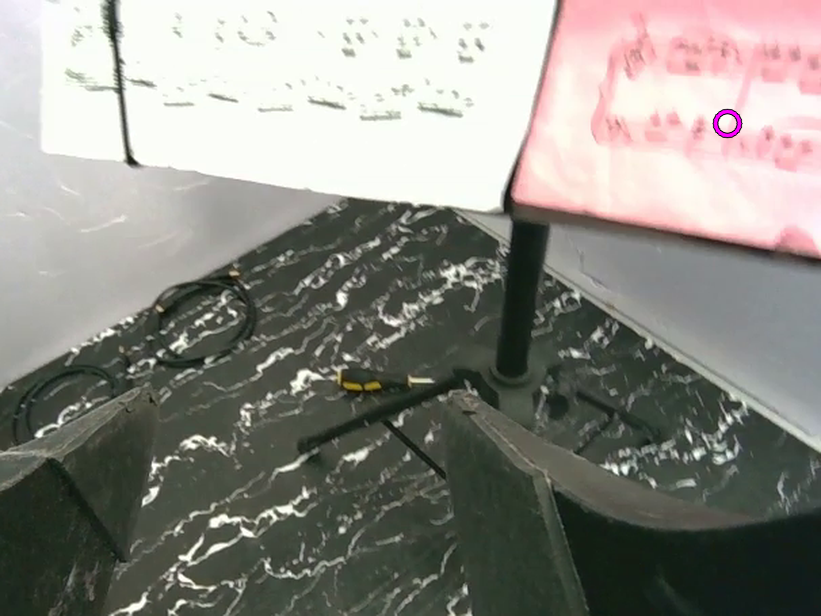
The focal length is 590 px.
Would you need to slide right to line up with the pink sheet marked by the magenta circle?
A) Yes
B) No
A) Yes
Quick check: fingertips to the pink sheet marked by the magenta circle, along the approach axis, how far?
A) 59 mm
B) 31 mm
A) 59 mm
